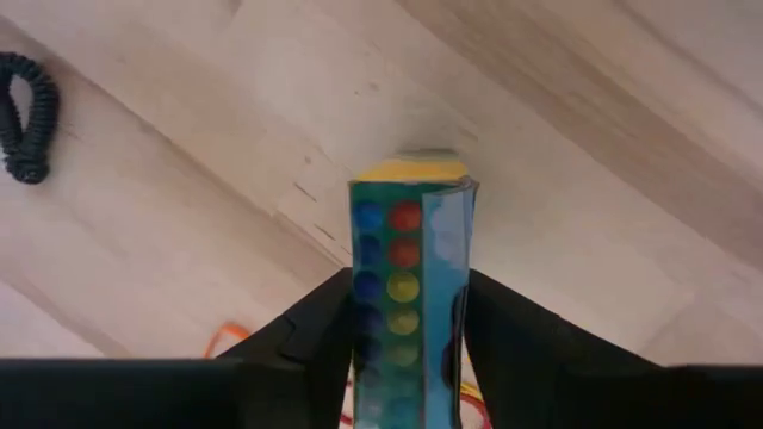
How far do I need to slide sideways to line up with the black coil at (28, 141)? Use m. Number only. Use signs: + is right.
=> -0.191
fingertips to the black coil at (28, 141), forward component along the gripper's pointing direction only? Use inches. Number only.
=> 4.0
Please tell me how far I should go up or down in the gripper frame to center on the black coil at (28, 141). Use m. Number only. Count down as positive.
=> -0.024
